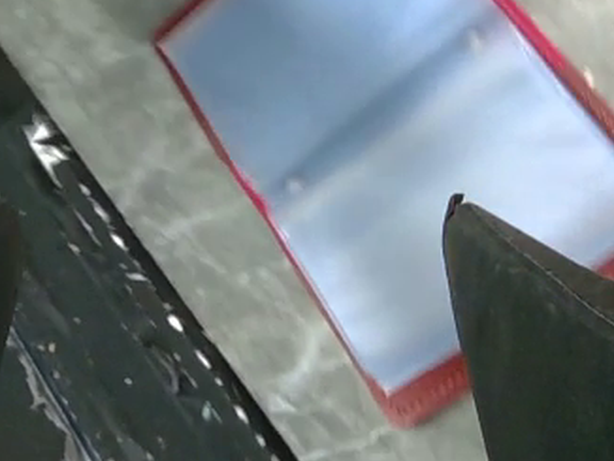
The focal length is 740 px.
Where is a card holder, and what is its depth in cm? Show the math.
Location: (355, 64)
Endpoints: (284, 252), (540, 32)
Size in pixels = √((540 - 284)² + (252 - 32)²) = 338 px
Real size ≈ 10.2 cm
Distance from the camera = focal length × real size / size in pixels = 740 × 10.2 / 338 = 22.3 cm
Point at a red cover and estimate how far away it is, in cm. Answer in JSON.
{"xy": [422, 397], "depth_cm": 21.6}
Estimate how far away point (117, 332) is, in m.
0.272
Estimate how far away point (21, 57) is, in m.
0.309
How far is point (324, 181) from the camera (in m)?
0.235
